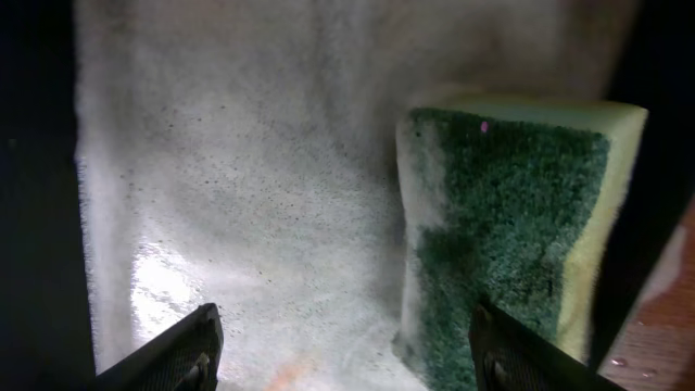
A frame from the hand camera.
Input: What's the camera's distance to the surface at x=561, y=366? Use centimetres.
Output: ~6.2 cm
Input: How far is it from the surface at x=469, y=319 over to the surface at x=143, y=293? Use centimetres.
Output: ~13.5 cm
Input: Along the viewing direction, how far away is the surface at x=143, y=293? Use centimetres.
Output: ~15.3 cm
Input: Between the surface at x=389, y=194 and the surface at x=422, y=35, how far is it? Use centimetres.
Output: ~5.4 cm
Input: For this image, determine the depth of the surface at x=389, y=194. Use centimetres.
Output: ~12.7 cm
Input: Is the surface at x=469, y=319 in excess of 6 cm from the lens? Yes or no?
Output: yes
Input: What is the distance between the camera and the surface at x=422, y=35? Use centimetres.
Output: ~11.1 cm
